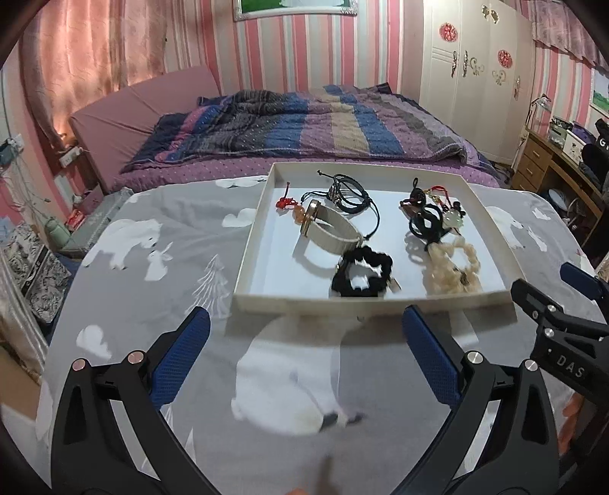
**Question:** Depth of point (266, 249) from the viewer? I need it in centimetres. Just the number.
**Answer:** 27.4

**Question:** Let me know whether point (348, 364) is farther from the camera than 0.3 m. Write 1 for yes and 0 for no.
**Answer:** 0

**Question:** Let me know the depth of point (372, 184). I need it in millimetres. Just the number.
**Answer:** 355

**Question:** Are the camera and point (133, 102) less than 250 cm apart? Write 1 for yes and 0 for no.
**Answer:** 1

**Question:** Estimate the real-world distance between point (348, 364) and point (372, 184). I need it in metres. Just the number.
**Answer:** 0.273

